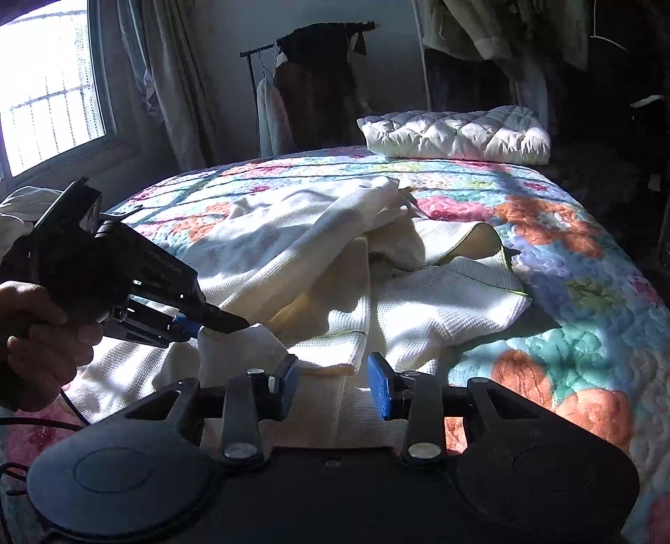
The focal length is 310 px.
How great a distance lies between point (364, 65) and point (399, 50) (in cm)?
17.9

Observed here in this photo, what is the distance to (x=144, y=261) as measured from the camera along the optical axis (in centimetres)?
17.8

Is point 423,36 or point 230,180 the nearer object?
point 230,180

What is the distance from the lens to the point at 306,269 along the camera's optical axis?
0.276 m

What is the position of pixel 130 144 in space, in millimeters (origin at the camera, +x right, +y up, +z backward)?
(-1114, 811, -1320)

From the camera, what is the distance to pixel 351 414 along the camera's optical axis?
16.9 cm

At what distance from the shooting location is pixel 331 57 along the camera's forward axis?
41.20 inches

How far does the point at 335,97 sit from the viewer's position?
1.139m

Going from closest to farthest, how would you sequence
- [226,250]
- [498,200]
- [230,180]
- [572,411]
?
[572,411] → [226,250] → [498,200] → [230,180]

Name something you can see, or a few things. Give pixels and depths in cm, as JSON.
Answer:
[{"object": "white waffle-knit garment", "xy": [318, 268], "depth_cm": 28.2}, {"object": "puffy floral quilt", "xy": [565, 251], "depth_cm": 29.9}]

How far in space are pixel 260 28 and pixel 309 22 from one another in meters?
0.264

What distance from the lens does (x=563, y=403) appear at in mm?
159

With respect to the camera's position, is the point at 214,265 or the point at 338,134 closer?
the point at 214,265

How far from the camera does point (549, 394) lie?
16.8 cm

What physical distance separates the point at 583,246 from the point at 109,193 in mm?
1763

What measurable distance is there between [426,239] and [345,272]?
114 mm

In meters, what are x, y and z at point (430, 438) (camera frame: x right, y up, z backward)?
(0.022, -0.032, -0.061)

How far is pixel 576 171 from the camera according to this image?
41.03 inches
